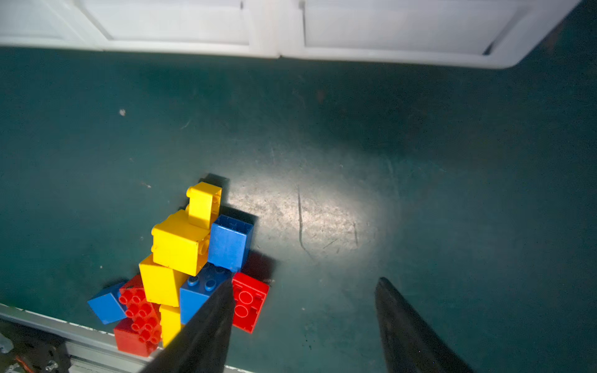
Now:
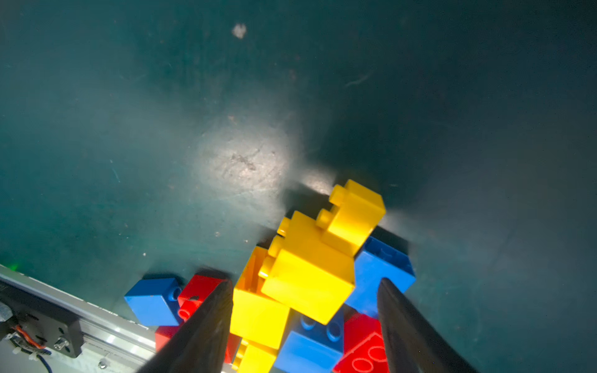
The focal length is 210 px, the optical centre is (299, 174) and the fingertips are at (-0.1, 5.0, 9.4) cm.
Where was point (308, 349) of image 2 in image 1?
[193, 300]
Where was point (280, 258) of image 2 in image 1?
[155, 234]
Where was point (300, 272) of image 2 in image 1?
[168, 241]
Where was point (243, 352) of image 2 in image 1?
[160, 317]
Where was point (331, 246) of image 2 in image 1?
[194, 225]
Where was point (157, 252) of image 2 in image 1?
[109, 263]
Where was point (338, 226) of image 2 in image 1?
[193, 210]
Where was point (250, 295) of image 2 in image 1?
[148, 266]
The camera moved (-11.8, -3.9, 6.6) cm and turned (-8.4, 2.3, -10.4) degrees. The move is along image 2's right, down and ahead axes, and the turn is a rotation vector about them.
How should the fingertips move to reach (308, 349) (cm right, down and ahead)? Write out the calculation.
Match in image 1: (193, 300)
Lens distortion: small
With the camera's turn undone = (193, 300) rotated by (8.4, -2.3, 10.4) degrees = (172, 243)
Disparity in x = 172 - 308 = -136 px
Pixels from centre = 172 - 299 = -127 px
Depth = (focal length · move right - pixels from centre · move ahead) / disparity = (210 · (-11.8) - (-127) · 6.6) / (-136) = (-2478 - (-838.2)) / (-136) = -1639.8 / (-136) = 12.1 cm
Right of the camera ≈ 0.5 cm
Down from the camera ≈ 9.5 cm
Offset = (right, down, depth) - fingertips = (0.5, 9.5, 12.1) - (-0.1, 5.0, 9.4) = (0.6, 4.5, 2.7) cm
Between the fingers? no
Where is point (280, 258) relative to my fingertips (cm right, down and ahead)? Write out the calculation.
Match in image 1: (155, 234)
Lens distortion: small
With the camera's turn undone = (155, 234) rotated by (8.4, -2.3, 10.4) degrees = (140, 176)
Disparity in x = 140 - 280 = -140 px
Pixels from centre = 140 - 299 = -159 px
Depth = (focal length · move right - pixels from centre · move ahead) / disparity = (210 · (-11.8) - (-159) · 6.6) / (-140) = (-2478 - (-1049.4)) / (-140) = -1428.6 / (-140) = 10.2 cm
Right of the camera ≈ -0.9 cm
Down from the camera ≈ 3.8 cm
Offset = (right, down, depth) - fingertips = (-0.9, 3.8, 10.2) - (-0.1, 5.0, 9.4) = (-0.8, -1.2, 0.8) cm
Between the fingers? maybe
